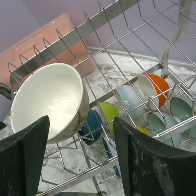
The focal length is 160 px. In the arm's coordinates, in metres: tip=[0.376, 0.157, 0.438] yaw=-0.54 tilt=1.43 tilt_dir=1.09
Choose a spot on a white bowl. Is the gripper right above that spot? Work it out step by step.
White bowl: at (50, 100)
Where the gripper would land: (138, 172)
Error right in the picture ≈ -0.084 m
Error up in the picture ≈ 0.076 m
Picture right, in the arm's axes = (cos(yaw), sin(yaw)) = (cos(-0.54), sin(-0.54)) = (0.858, -0.514)
Picture up, in the arm's axes = (-sin(yaw), cos(yaw)) = (0.514, 0.858)
Move = error right * picture right + error up * picture up = -0.084 * (0.858, -0.514) + 0.076 * (0.514, 0.858) = (-0.033, 0.108) m
Goal = tip + move = (0.376, 0.157) + (-0.033, 0.108) = (0.343, 0.265) m
Length of the move = sqrt((-0.033)^2 + 0.108^2) = 0.113 m
Lined up (within 0.02 m)? 0.113 >= 0.02, so no
